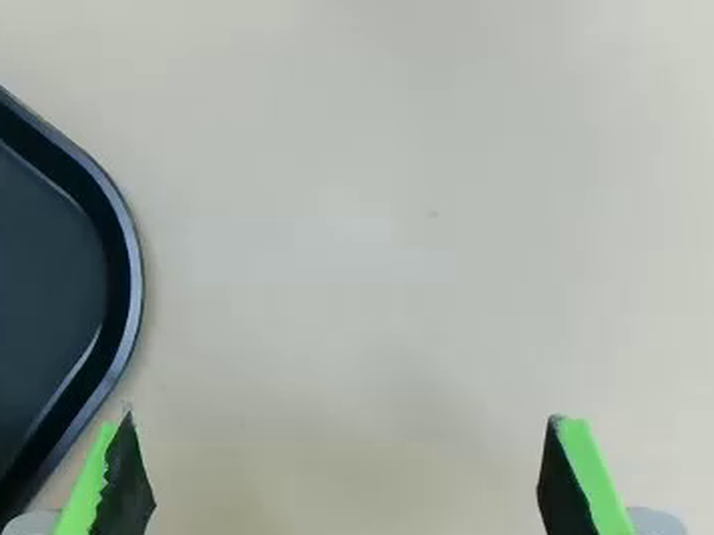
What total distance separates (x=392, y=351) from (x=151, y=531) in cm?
10.6

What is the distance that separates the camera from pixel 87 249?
9.31 inches

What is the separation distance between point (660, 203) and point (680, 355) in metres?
0.062

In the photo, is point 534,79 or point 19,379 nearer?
point 19,379

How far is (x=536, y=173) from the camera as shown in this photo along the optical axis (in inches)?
10.70

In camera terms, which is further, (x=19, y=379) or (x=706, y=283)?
(x=706, y=283)

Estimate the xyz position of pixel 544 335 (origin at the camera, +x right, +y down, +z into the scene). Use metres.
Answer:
(0.070, 0.026, 0.266)

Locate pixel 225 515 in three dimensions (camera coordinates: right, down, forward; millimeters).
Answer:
(-45, 87, 240)

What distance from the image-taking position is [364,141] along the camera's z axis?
262 millimetres

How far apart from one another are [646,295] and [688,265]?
0.98 inches

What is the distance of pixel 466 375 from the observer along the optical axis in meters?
0.259

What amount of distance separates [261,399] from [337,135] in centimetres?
9.8

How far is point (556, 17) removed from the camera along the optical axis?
0.922ft

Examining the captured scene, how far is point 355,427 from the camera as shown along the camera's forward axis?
0.823 feet

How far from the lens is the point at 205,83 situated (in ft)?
0.838

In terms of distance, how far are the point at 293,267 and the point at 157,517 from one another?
0.330 ft

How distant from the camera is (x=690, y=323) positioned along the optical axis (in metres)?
0.276

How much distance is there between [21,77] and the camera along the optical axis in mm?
245

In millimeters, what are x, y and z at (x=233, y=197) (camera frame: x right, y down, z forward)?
(-43, -25, 253)
